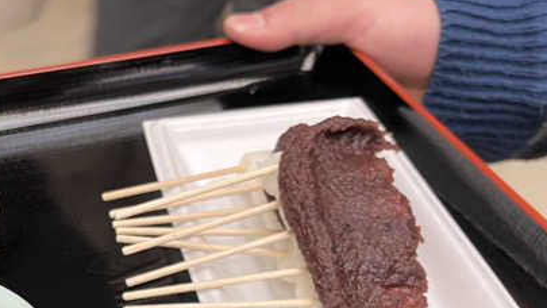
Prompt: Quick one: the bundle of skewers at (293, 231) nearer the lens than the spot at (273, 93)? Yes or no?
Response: yes

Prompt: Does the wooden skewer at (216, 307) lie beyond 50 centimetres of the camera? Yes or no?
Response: no

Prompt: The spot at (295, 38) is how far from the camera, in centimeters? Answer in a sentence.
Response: It's about 40.5 centimetres away.

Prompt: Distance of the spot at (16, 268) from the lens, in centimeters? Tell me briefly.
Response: Roughly 33.2 centimetres.

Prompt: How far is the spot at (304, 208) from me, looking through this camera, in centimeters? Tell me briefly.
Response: 32.6 centimetres or so.

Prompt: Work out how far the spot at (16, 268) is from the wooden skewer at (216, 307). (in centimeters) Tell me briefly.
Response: approx 6.8 centimetres

